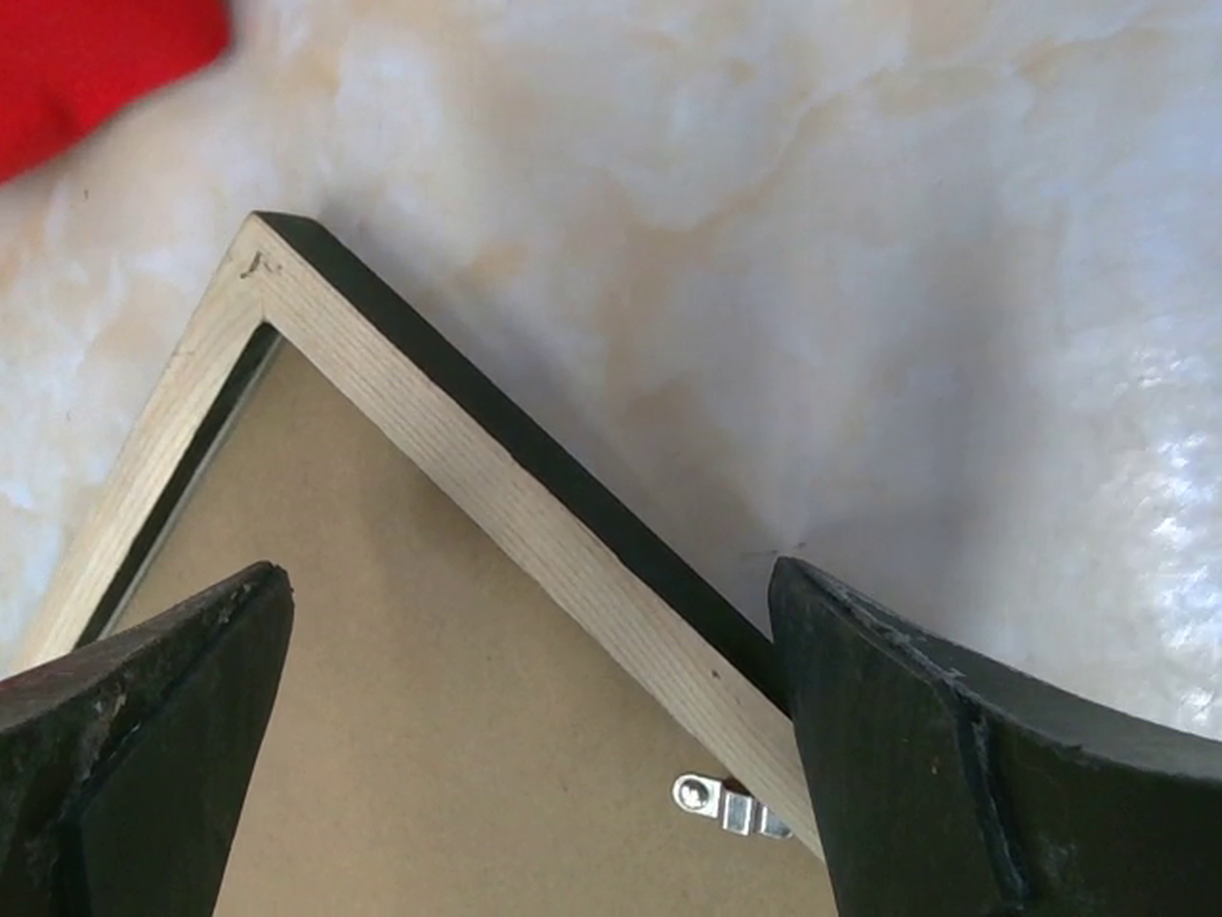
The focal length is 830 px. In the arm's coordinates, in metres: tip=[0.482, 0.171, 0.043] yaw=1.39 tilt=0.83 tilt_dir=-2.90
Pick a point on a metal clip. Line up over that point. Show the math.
Metal clip: at (709, 797)
Spot straight below the gripper: (543, 569)
Gap right in the image ≈ 0.031 m
Gap up in the image ≈ -0.045 m
Image right, in the arm's axes = (cos(yaw), sin(yaw)) = (cos(1.39), sin(1.39)) = (0.180, 0.984)
Image up, in the arm's axes = (-sin(yaw), cos(yaw)) = (-0.984, 0.180)
Move = gap right × image right + gap up × image up = 0.031 × (0.180, 0.984) + (-0.045) × (-0.984, 0.180) = (0.050, 0.022) m
Goal = tip + move = (0.482, 0.171) + (0.050, 0.022) = (0.532, 0.193) m
Length of the move = √(0.050² + 0.022²) = 0.055 m
Lined up already (within 0.02 m)? 0.055 ≥ 0.02, so no
